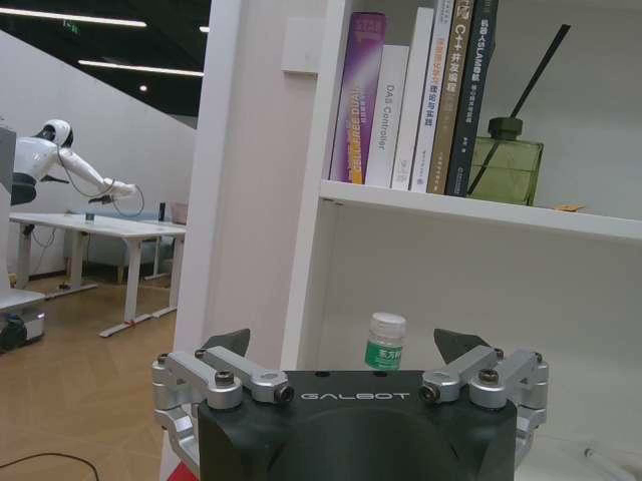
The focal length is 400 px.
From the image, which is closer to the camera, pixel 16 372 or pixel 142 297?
pixel 16 372

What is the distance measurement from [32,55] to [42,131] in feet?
4.504

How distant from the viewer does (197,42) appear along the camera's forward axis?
560.2cm

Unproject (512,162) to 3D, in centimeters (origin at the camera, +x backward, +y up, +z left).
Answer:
(-48.9, 10.3, -23.8)

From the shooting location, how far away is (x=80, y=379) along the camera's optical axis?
208.8 centimetres

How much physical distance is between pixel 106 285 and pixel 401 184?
166.23 inches

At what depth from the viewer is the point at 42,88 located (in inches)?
137.09

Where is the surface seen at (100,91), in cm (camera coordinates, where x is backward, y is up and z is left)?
(-412.5, 161.5, 231.8)

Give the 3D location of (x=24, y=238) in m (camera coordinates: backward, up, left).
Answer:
(-2.941, 0.045, 2.226)

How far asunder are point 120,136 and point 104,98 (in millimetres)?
423

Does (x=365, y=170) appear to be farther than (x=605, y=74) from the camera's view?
No

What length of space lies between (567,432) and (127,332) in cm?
285.1

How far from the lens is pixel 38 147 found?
7.783ft

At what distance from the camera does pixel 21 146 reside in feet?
7.575

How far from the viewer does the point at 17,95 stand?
3.255m

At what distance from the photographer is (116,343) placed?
2602mm

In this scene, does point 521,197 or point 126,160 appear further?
point 126,160

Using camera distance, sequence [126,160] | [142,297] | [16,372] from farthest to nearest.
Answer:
[126,160]
[142,297]
[16,372]

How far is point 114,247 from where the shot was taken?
12.863ft

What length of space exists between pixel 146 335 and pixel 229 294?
244.1 cm

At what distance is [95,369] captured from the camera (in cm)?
220.9

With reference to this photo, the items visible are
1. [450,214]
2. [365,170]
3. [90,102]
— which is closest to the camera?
[450,214]

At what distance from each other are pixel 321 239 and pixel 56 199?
410.5cm
